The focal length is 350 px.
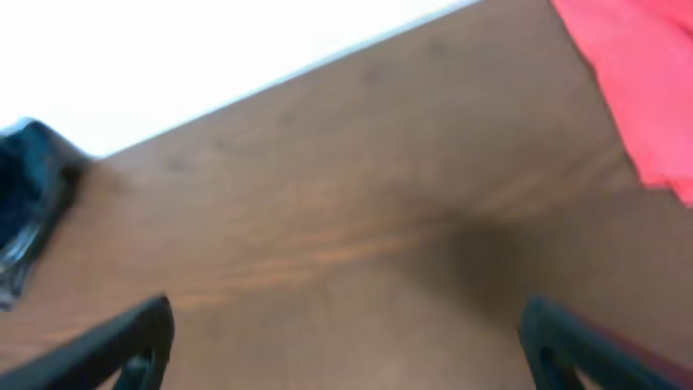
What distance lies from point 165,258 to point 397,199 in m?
0.298

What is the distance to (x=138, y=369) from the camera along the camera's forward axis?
0.084 metres

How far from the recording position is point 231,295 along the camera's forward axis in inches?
14.59

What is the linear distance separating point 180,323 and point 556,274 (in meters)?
0.363

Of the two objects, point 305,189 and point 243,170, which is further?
point 243,170

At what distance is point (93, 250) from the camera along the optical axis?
0.495 metres

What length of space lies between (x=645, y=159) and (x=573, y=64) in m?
0.136

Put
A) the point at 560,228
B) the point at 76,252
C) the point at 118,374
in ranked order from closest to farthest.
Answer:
the point at 118,374
the point at 560,228
the point at 76,252

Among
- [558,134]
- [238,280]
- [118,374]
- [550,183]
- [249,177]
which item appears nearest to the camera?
[118,374]

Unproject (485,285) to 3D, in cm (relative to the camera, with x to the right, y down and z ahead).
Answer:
(11.6, 7.5, 28.5)

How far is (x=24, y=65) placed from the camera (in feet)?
1.607

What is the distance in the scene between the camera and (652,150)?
290 millimetres

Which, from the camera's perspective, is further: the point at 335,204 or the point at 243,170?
the point at 243,170

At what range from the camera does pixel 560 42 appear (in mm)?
391

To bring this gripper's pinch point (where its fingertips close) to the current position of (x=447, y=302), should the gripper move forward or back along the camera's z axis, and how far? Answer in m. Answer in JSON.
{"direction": "forward", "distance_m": 0.193}

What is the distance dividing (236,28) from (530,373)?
0.500m

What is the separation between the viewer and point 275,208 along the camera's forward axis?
16.30 inches

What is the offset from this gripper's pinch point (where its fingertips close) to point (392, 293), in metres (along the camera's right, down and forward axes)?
(0.043, 0.053, 0.214)

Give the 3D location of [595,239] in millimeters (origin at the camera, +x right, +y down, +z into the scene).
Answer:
(198, 37, 273)

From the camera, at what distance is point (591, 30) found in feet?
1.236

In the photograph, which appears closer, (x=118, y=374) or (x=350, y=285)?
(x=118, y=374)

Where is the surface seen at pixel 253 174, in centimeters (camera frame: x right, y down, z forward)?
(-11.7, -2.4, 45.8)

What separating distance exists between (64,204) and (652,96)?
31.43 inches

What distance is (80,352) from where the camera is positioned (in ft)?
0.215

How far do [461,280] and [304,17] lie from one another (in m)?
0.385

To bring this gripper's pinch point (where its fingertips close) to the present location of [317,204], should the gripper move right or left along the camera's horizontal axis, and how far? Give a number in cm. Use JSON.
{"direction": "left", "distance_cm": 2.8}

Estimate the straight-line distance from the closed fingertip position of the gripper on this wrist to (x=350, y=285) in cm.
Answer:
23.9
